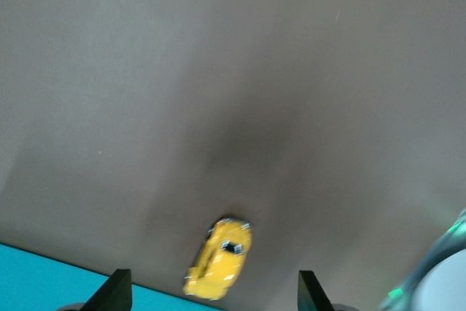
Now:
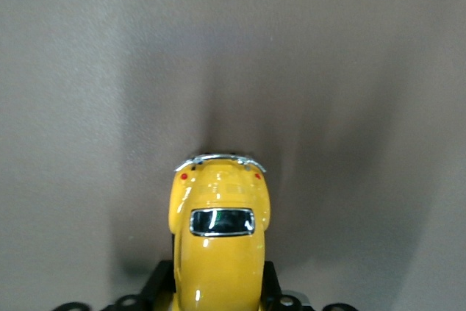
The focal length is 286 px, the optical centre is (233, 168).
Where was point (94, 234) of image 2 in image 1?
[158, 230]
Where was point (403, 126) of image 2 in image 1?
[301, 221]
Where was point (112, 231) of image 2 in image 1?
[167, 231]
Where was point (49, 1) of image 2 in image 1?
[182, 141]
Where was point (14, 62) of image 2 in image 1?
[159, 157]
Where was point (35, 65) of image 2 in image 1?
[166, 160]
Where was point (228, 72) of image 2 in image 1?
[240, 183]
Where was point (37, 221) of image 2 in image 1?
[137, 218]
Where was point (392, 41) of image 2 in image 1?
[306, 188]
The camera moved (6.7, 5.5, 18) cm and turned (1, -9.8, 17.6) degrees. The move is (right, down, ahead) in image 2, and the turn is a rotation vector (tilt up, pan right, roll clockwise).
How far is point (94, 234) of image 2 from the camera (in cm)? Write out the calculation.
Same point in image 1: (158, 230)
Lens distortion: small
Corrected for the turn = (158, 230) rotated by (-1, 9.8, -17.6) degrees = (230, 246)
Shift in x = 230 - 94 = 136 px
Pixels from centre = 230 - 233 = -3 px
Depth = (focal length * move right - pixels from centre * move ahead) / shift = (286 * 6.7 - (-3) * 18) / 136 = (1916.2 - (-54)) / 136 = 1970.2 / 136 = 14.5 cm
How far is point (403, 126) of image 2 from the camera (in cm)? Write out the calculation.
Same point in image 1: (301, 221)
Lens distortion: small
Corrected for the turn = (301, 221) rotated by (-1, 9.8, -17.6) degrees = (370, 197)
Shift in y = 197 - 126 = 71 px
Pixels from centre = 197 - 168 = 29 px
Depth = (focal length * move down - pixels from centre * move ahead) / shift = (286 * 5.5 - 29 * 18) / 71 = (1573 - 522) / 71 = 1051 / 71 = 14.8 cm
